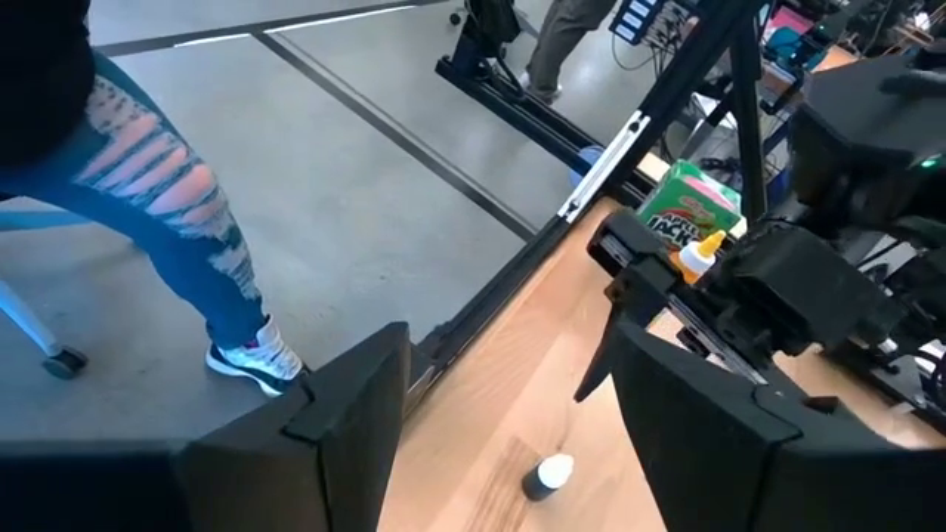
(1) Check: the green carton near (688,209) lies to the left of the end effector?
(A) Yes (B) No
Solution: B
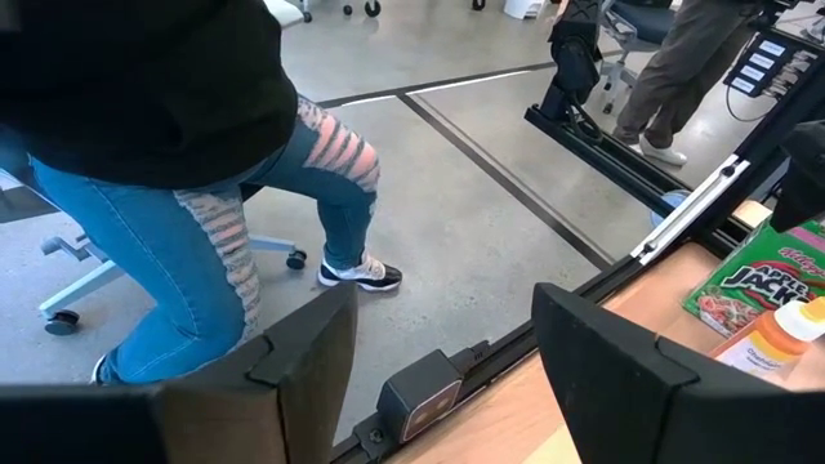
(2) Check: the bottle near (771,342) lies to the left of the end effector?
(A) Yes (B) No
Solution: B
